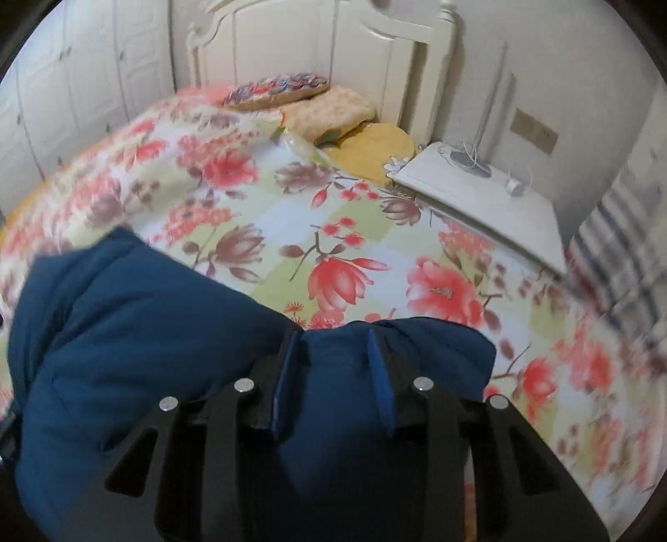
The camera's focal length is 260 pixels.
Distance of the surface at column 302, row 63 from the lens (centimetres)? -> 83.7 cm.
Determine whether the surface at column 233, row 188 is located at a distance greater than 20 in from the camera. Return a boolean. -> False
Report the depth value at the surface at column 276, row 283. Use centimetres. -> That's 20.5 cm.
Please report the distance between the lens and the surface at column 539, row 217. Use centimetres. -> Roughly 58.1 cm.
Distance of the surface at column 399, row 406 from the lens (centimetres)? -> The camera is 7.2 cm from the surface at column 399, row 406.
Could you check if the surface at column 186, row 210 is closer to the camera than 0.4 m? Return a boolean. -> True
